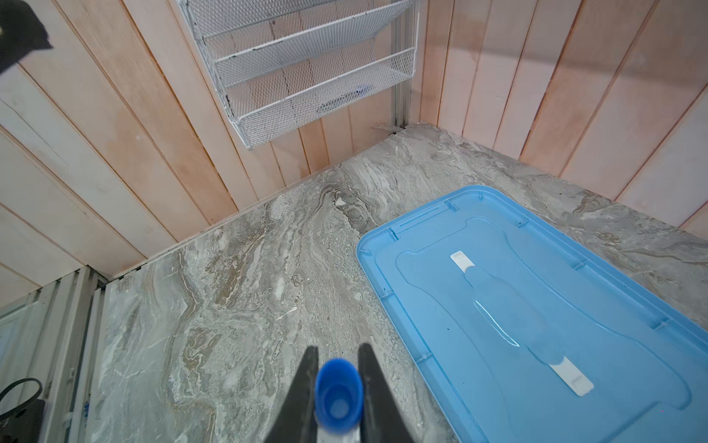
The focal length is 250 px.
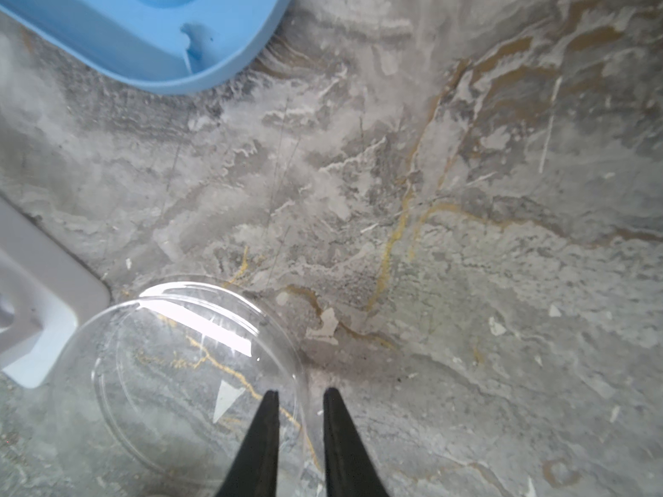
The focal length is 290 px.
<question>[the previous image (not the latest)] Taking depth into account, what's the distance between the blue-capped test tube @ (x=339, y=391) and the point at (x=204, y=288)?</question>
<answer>Best guess: 37.2cm.</answer>
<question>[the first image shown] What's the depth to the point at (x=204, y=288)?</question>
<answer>The depth is 37.6cm.</answer>
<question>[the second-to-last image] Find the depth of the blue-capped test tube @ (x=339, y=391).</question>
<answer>The depth is 6.9cm.</answer>
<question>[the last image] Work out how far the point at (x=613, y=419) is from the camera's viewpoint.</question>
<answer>The point at (x=613, y=419) sits about 11.7cm away.</answer>
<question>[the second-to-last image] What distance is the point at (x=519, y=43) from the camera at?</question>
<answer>37.5cm or so.</answer>
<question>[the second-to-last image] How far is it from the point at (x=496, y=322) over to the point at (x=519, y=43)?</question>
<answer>About 38.5cm apart.</answer>
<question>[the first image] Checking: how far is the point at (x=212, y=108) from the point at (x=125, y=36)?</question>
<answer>roughly 13.1cm</answer>
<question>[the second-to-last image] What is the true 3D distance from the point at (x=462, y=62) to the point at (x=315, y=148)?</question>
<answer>I'd say 33.2cm.</answer>
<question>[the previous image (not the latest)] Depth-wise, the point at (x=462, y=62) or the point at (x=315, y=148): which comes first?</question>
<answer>The point at (x=462, y=62) is closer.</answer>
